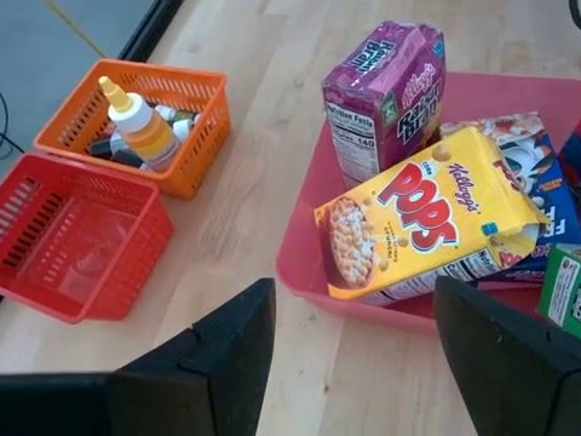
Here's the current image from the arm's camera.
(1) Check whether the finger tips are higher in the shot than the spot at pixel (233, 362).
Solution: yes
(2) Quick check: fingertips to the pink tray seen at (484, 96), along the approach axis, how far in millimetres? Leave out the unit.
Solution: 211
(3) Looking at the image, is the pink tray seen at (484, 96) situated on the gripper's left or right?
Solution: right
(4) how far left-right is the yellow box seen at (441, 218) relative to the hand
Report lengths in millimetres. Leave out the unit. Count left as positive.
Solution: -60
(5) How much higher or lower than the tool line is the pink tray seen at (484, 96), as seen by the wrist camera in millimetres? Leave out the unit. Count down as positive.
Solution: -44
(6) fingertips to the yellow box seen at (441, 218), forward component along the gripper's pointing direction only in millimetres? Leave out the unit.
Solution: 113
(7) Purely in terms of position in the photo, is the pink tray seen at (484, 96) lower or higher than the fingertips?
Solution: higher
